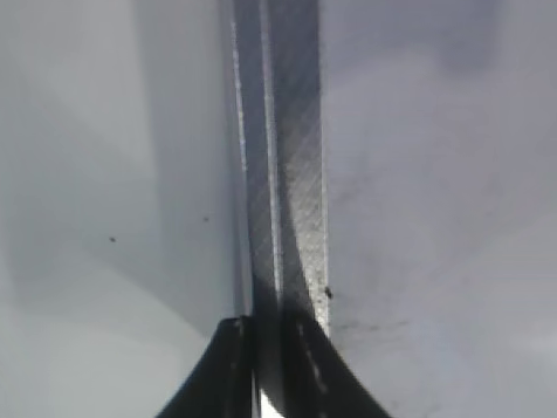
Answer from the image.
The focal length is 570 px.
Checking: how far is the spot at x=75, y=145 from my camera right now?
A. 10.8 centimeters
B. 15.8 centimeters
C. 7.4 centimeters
A
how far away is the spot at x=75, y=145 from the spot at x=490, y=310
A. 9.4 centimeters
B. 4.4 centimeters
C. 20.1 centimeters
A
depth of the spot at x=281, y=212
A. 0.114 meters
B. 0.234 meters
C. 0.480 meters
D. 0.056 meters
A
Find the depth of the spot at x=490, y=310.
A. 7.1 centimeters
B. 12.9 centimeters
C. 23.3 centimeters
B
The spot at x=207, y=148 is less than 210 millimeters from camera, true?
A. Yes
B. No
A
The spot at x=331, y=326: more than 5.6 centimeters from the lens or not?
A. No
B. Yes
B
